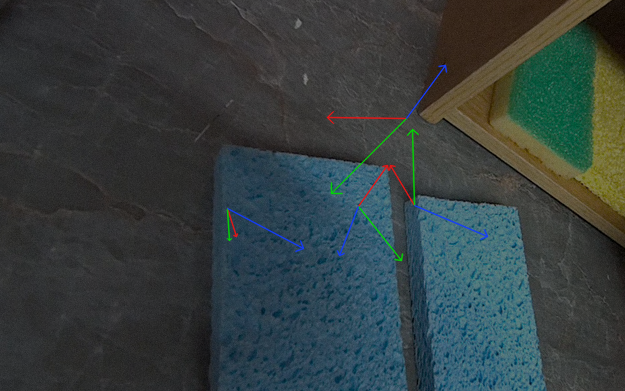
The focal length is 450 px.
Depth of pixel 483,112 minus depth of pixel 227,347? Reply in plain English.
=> Something like 8.1 cm.
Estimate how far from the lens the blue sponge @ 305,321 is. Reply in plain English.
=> 18.0 cm or so.
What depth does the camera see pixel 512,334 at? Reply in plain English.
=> I'd say 22.2 cm.
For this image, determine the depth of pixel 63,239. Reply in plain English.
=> 17.4 cm, roughly.
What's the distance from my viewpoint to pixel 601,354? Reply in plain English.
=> It's about 26.5 cm away.
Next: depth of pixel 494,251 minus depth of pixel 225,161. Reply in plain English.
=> Around 4.7 cm deeper.
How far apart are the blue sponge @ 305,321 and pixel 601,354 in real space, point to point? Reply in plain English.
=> That's roughly 21.7 cm.
